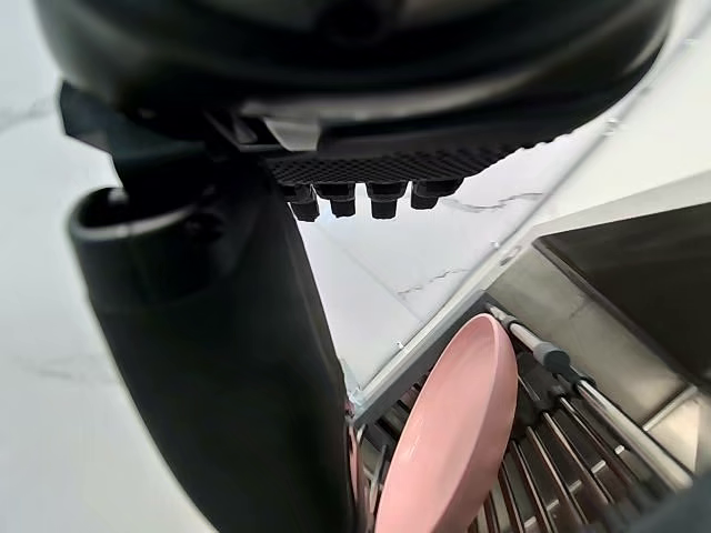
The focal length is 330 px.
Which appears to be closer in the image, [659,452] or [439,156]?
[439,156]

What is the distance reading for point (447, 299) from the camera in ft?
1.606

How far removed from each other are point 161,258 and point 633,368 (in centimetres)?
36.7

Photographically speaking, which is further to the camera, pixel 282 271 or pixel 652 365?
pixel 652 365

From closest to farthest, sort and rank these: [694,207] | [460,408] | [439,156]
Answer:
[439,156], [694,207], [460,408]

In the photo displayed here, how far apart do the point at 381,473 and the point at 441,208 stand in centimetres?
34.4

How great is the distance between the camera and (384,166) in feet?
0.247

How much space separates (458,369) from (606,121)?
1.303 feet

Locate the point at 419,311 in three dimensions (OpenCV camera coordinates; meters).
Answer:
(0.088, 0.061, 0.499)

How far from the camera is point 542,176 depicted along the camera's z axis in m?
0.459

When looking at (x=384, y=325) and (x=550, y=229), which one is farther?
(x=384, y=325)

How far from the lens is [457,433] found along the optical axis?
25.1 cm

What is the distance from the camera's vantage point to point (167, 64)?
0.042 m

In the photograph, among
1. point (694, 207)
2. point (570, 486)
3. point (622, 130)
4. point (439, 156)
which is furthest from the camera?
point (622, 130)

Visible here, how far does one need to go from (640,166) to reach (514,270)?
10.77 inches

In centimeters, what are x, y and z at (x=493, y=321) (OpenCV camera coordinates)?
(9.0, 3.4, 22.6)

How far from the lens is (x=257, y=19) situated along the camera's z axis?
38 mm

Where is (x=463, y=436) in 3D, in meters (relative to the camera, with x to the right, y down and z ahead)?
(0.073, 0.118, 0.237)

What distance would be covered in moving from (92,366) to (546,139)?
28.14 inches

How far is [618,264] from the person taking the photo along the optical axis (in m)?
0.222

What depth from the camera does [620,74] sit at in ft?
0.168

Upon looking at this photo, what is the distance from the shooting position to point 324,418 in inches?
2.66

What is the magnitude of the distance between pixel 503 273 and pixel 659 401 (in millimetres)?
166
